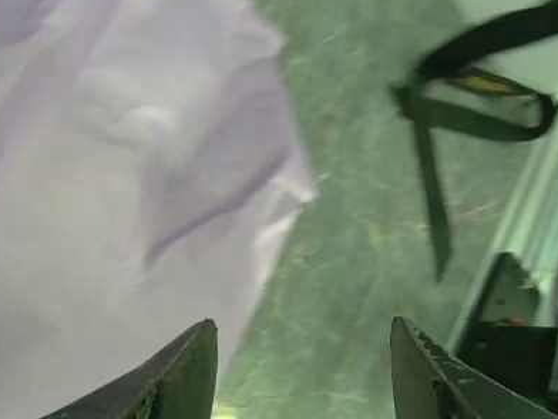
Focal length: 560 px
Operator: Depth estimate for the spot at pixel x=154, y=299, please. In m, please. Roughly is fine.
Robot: ~0.30 m
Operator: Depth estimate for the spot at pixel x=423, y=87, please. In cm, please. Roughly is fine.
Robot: ~47 cm
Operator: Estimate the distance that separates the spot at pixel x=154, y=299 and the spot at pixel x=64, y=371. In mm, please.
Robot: ~57 mm
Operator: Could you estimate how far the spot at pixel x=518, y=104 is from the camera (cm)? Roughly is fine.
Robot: ~54 cm
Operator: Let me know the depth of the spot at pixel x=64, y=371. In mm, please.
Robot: ~273 mm
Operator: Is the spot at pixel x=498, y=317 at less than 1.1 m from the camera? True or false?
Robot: true
